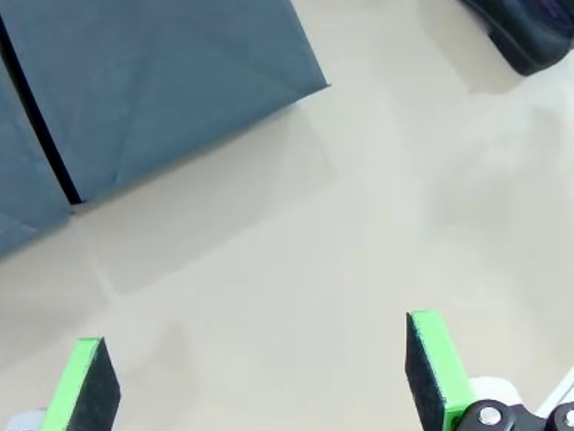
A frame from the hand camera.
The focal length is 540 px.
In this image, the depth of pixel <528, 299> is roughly 0.530 m.
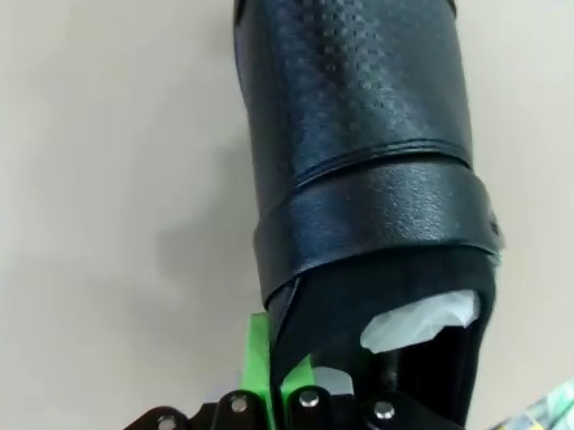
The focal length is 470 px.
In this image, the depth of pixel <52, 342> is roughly 0.263 m.
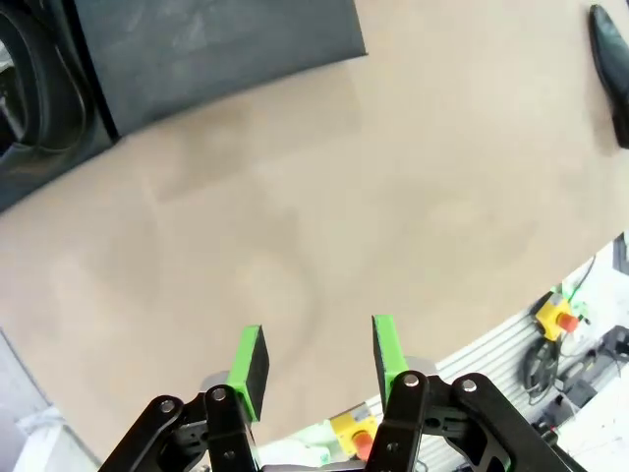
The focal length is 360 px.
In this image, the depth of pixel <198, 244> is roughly 0.333 m.
